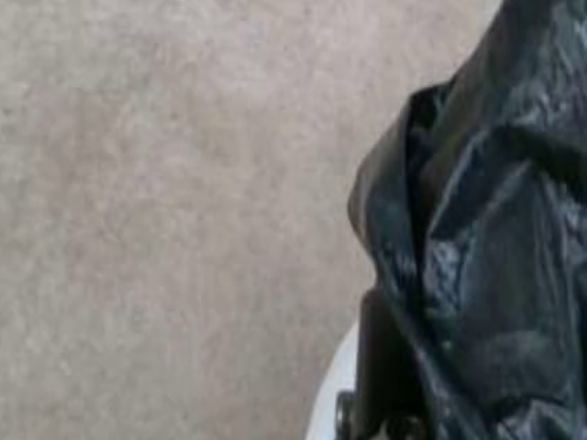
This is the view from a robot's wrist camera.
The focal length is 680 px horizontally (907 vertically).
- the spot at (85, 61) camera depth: 490 millimetres
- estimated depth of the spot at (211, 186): 482 millimetres
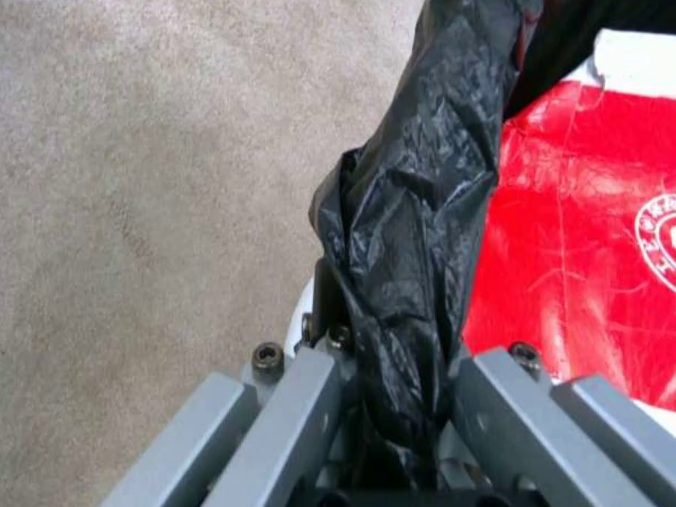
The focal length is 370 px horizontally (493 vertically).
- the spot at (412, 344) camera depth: 95 millimetres
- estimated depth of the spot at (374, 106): 690 millimetres
